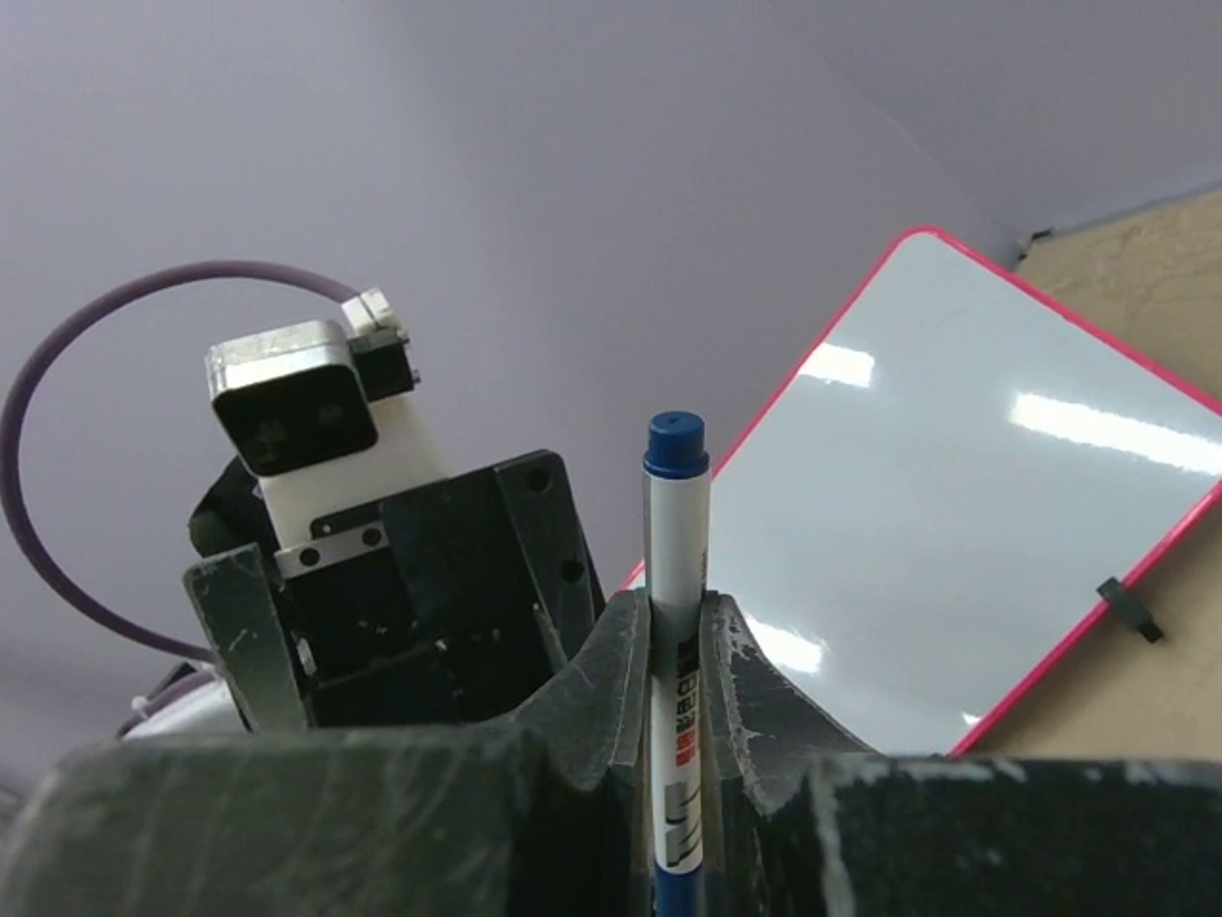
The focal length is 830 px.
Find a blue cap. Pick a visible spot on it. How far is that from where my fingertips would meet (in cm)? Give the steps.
Where the fingertips would meet: pixel (680, 617), depth ≈ 14.8 cm
Blue cap: pixel (673, 459), depth ≈ 12.3 cm
Forward = object depth - fingertip depth = 12.3 - 14.8 = -2.5 cm
Right of the fingertips ≈ -0.1 cm
Down from the fingertips ≈ -2.8 cm
Distance = √(forward² + right² + down²) = √((-2.5)² + (-0.1)² + (-2.8)²) = 3.8 cm
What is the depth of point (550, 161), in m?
0.82
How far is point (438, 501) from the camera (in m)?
0.26
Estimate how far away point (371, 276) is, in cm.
78.0
